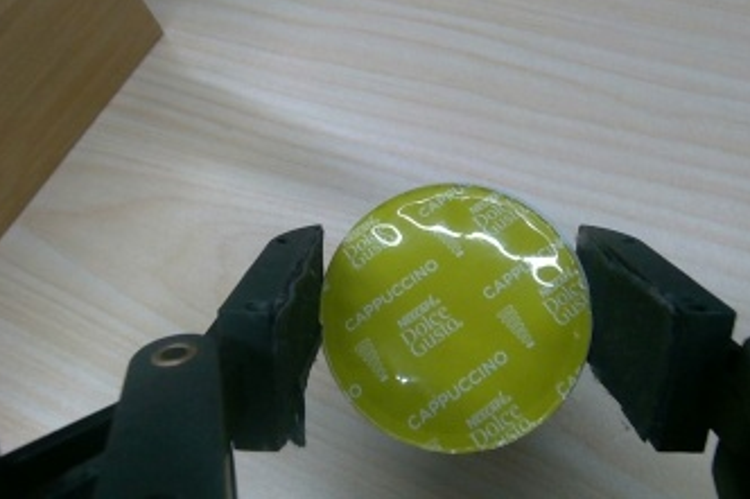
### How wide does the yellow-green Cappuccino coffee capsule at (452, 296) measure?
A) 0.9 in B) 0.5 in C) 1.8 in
C

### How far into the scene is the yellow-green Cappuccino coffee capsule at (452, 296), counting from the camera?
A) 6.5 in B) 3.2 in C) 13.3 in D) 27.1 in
B

